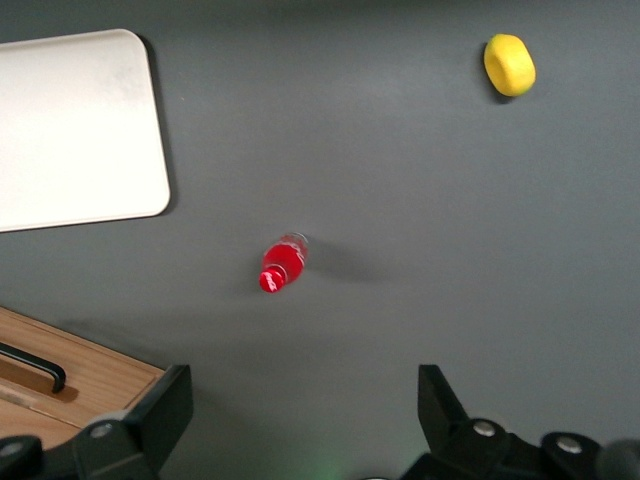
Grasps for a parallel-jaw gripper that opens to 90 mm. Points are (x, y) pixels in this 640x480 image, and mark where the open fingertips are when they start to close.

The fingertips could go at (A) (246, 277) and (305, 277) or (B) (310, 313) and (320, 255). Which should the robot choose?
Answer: A

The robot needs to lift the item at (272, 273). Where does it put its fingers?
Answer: [[270, 244], [287, 300]]

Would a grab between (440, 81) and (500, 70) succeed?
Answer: No

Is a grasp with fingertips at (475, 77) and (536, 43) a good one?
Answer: Yes

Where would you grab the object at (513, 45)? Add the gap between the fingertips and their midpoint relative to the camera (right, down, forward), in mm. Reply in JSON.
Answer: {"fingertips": [[501, 100], [512, 32]], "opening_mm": 89, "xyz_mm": [250, -238, 523]}

